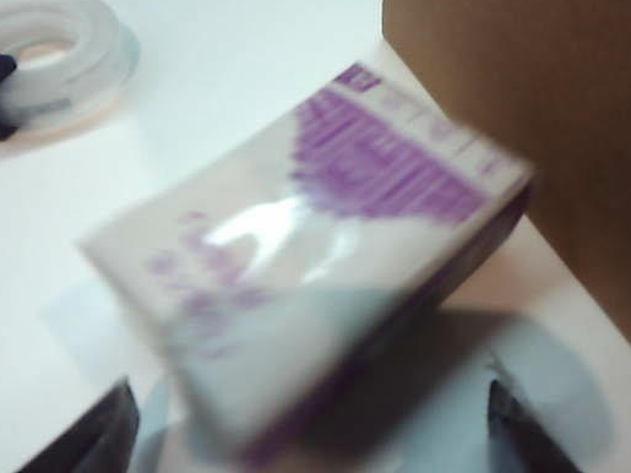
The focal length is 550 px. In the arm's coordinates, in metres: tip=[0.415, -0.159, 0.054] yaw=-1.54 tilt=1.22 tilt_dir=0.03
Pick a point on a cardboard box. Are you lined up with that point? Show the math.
Cardboard box: at (549, 69)
Where the gripper would land if lowered straight down: (310, 403)
Offset right in the picture ≈ 0.047 m
Offset up in the picture ≈ 0.061 m
Picture right, in the arm's axes = (cos(yaw), sin(yaw)) = (cos(-1.54), sin(-1.54)) = (0.031, -1.000)
Picture up, in the arm's axes = (-sin(yaw), cos(yaw)) = (1.000, 0.031)
Move = offset right × picture right + offset up × picture up = 0.047 × (0.031, -1.000) + 0.061 × (1.000, 0.031) = (0.062, -0.045) m
Target = tip + move = (0.415, -0.159) + (0.062, -0.045) = (0.477, -0.204) m
Distance to move = √(0.062² + (-0.045)²) = 0.077 m
Lined up (within 0.02 m)? 0.077 ≥ 0.02, so no
